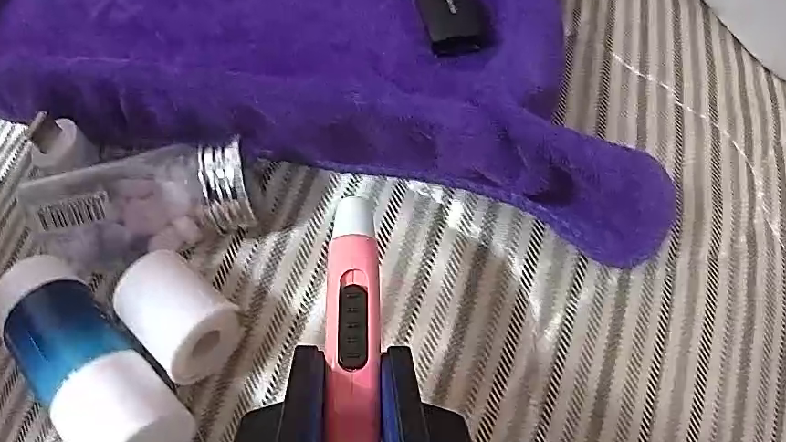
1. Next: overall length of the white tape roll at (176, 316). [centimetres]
4.2 cm.
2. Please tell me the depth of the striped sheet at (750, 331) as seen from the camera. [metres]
0.148 m.
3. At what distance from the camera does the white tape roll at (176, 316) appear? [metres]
0.150 m.
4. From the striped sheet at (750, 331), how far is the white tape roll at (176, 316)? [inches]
7.1 in.
